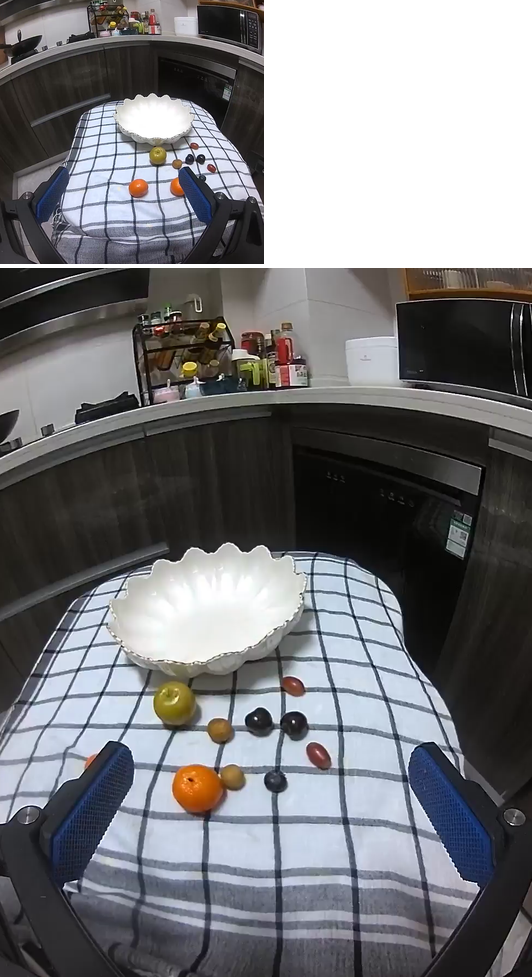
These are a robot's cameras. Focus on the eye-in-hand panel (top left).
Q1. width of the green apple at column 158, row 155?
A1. 46 millimetres

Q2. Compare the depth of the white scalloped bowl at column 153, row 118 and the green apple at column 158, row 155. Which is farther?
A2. the white scalloped bowl

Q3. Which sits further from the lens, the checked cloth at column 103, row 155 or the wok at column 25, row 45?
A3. the wok

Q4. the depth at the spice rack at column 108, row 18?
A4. 902 millimetres

